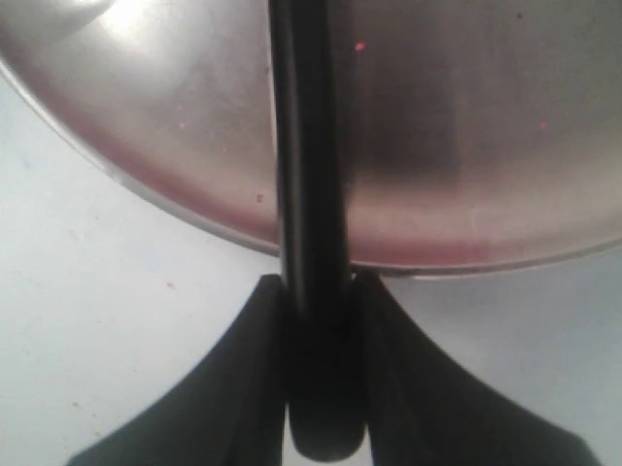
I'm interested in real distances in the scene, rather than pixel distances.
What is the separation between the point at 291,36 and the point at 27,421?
168 mm

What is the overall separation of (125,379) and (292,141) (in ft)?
0.354

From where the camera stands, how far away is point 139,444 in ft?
0.207

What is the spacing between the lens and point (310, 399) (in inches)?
4.50

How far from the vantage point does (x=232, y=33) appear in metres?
0.129

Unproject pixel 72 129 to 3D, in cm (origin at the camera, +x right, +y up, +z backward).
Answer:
(-6.8, 2.3, -13.9)

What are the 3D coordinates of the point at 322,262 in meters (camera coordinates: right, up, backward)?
(0.003, -0.012, -0.113)

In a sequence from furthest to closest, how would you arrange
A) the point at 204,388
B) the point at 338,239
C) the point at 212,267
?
1. the point at 212,267
2. the point at 338,239
3. the point at 204,388

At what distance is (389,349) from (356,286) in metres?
0.031

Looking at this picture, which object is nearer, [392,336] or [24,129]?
[392,336]

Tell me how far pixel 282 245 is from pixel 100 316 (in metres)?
0.086

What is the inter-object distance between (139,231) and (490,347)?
11.3cm

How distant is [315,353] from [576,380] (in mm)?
78

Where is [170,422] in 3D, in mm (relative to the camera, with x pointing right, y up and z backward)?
(-19, -30, -68)

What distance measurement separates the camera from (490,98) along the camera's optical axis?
0.392 ft

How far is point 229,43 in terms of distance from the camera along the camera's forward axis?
0.129 m

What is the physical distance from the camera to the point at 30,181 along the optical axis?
0.525ft

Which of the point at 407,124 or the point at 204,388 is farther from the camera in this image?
the point at 407,124

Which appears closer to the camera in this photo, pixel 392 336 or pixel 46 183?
pixel 392 336

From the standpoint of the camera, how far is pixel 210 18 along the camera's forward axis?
129 mm

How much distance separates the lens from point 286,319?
113mm

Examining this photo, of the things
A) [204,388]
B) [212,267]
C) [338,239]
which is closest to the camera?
[204,388]

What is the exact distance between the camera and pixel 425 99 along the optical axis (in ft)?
0.402
